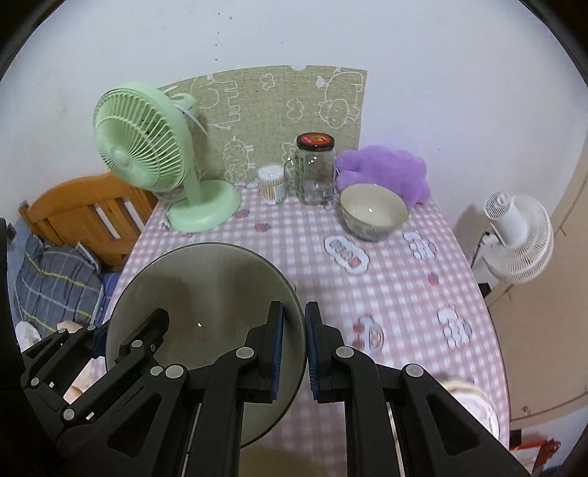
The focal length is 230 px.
(1) If I'm looking through this camera, how far away is point (251, 214)? [m]
Solution: 0.463 meters
(2) Give me the depth of point (290, 313). [m]
Solution: 0.118 meters
(3) Please give distance of point (369, 178) from point (185, 372). [m]
Solution: 0.472 meters
(4) Which is farther out, point (260, 108) or point (470, 371)?
Solution: point (260, 108)
(5) camera to point (185, 372) distance pls
[m]
Solution: 0.066 meters
